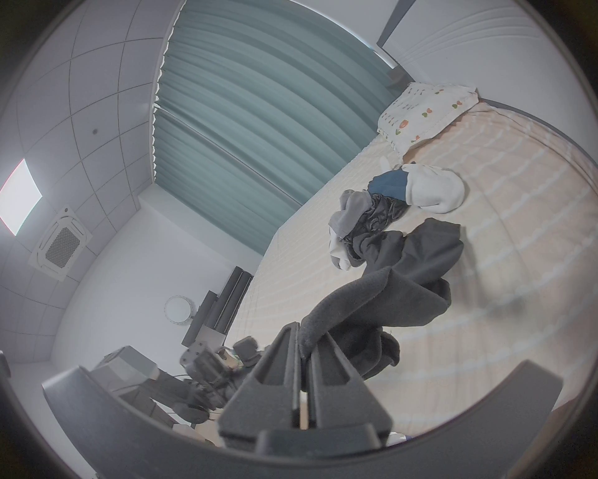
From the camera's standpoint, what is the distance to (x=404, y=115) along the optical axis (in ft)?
1.754

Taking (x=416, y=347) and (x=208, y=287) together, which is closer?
(x=416, y=347)

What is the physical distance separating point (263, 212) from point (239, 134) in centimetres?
112.9

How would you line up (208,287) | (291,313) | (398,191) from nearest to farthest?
1. (398,191)
2. (291,313)
3. (208,287)

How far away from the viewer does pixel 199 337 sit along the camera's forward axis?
83.30 inches

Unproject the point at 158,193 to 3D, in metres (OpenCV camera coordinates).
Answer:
(-2.720, -0.893, 2.476)

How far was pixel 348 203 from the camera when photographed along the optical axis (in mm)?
485

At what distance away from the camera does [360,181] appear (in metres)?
0.829

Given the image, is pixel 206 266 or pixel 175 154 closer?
pixel 175 154

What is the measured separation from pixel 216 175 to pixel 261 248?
5.202 ft

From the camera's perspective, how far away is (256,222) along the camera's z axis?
8.495 ft

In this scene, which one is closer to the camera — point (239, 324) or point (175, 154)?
point (239, 324)

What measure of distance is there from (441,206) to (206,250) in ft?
10.653

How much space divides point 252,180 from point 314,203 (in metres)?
1.071

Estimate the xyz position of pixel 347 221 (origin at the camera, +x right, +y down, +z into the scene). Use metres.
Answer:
(0.148, -0.055, 0.477)

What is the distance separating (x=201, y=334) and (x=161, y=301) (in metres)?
0.916

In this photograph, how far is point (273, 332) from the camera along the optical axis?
0.676 meters

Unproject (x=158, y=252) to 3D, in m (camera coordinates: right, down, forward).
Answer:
(-2.618, 0.243, 2.430)

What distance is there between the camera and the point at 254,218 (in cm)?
252.4

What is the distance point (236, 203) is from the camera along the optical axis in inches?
93.52

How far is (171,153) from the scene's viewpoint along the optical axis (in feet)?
6.234

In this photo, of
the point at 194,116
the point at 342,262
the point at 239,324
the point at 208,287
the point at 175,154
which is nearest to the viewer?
the point at 342,262

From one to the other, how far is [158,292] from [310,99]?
11.506 ft
